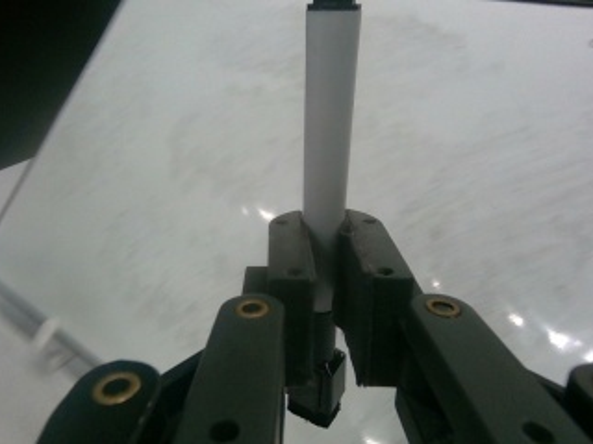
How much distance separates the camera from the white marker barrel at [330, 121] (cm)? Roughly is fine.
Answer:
9 centimeters.
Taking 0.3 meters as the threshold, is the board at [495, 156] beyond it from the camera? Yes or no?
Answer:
No.
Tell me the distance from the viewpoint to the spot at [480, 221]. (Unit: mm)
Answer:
198 millimeters.
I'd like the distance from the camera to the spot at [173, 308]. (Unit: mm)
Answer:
243 millimeters.
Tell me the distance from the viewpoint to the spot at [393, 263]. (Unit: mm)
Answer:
80 millimeters.
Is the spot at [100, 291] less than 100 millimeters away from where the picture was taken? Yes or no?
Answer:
No.
